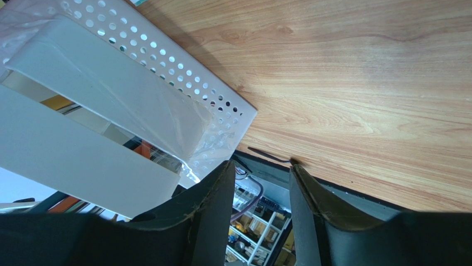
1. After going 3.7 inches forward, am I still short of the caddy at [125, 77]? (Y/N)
N
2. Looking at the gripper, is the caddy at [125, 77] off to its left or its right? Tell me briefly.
Left, as far as I can tell.
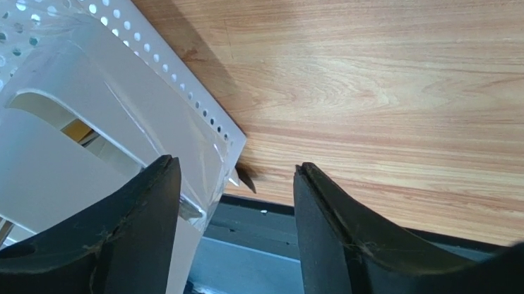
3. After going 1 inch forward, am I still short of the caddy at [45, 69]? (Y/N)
Y
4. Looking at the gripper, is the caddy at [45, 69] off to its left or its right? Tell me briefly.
Left, as far as I can tell.
